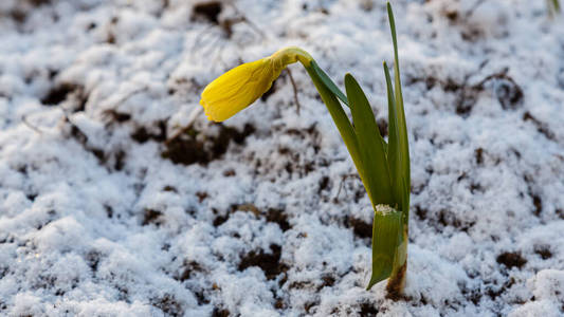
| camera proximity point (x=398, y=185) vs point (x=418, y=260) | point (x=398, y=185) |
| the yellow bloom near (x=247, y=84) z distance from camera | 252 mm |
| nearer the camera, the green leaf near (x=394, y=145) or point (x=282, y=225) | the green leaf near (x=394, y=145) |
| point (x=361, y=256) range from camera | 316 mm |
